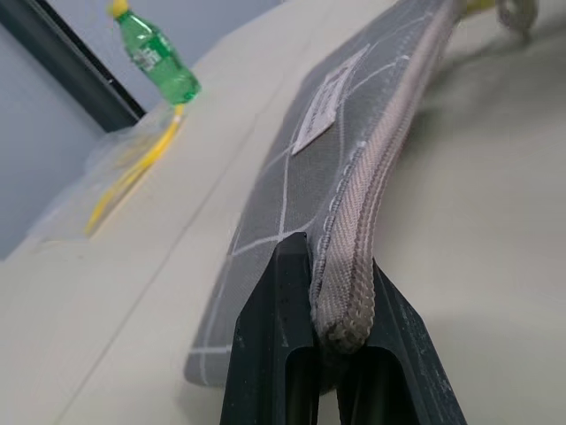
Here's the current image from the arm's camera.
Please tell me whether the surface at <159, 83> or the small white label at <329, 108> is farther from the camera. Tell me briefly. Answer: The surface at <159, 83>, by depth.
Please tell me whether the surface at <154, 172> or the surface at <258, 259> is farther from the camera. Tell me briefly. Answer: The surface at <154, 172>, by depth.
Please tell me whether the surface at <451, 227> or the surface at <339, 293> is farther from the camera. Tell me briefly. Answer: The surface at <451, 227>, by depth.
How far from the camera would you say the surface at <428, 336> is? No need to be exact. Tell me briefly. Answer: About 6 centimetres.
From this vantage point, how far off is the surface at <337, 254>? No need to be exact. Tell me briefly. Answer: Approximately 7 centimetres.
